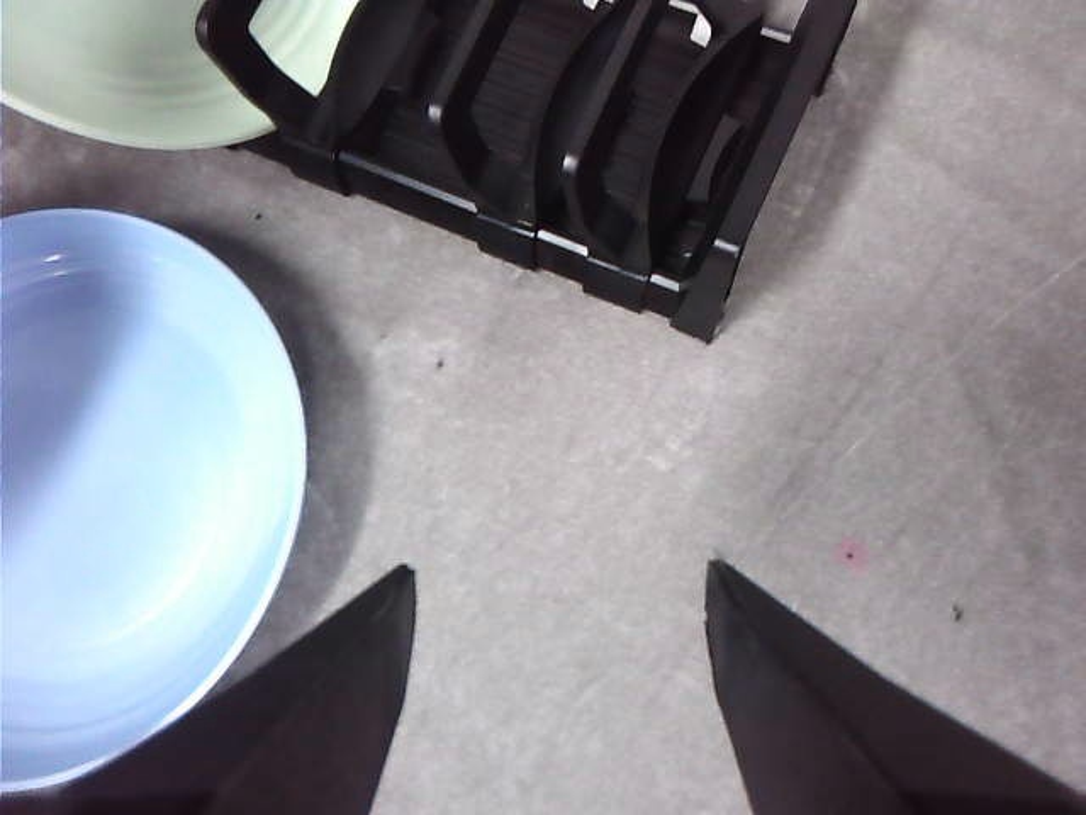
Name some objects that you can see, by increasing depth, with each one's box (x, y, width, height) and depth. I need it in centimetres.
light green plate: [0, 0, 356, 149], 25.5 cm
light blue bowl: [0, 211, 305, 580], 28.5 cm
black dish rack: [197, 0, 658, 341], 28.6 cm

